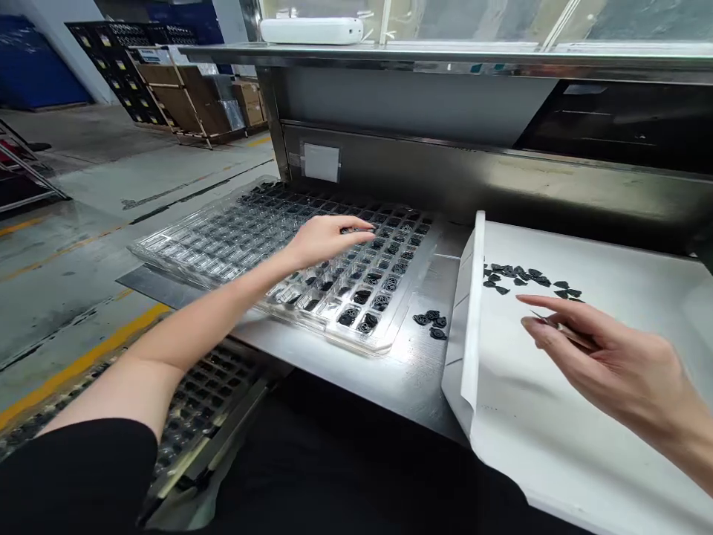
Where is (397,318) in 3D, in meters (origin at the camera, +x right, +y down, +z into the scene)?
(0.063, 0.107, 0.376)

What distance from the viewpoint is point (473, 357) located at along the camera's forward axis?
0.838ft

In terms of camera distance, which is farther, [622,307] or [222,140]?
[222,140]

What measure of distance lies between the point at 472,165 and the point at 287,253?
1.564 ft

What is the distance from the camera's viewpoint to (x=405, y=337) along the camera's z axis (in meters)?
0.379

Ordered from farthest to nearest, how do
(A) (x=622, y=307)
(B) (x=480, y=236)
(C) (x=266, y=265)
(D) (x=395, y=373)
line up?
(A) (x=622, y=307)
(B) (x=480, y=236)
(D) (x=395, y=373)
(C) (x=266, y=265)

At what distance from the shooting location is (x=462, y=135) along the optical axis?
43.1 cm

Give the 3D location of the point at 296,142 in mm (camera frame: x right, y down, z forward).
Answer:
(-145, -397, 534)

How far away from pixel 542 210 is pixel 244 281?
0.580 meters

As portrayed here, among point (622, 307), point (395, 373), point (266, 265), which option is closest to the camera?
point (266, 265)

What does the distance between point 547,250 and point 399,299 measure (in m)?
0.350

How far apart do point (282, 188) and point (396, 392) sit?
646 mm

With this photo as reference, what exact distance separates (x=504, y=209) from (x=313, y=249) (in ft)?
1.456

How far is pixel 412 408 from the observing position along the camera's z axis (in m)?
0.312

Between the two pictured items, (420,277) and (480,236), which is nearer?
(480,236)

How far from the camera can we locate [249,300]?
0.987ft

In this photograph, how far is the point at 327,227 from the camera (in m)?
0.313

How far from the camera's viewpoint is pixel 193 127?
2.190 meters

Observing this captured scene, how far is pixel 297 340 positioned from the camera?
0.359 metres

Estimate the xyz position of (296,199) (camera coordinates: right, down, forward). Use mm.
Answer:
(-157, -234, 581)

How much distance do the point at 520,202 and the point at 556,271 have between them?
19.5 cm

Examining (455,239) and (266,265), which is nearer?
(266,265)

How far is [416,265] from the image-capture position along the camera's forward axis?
46.1cm
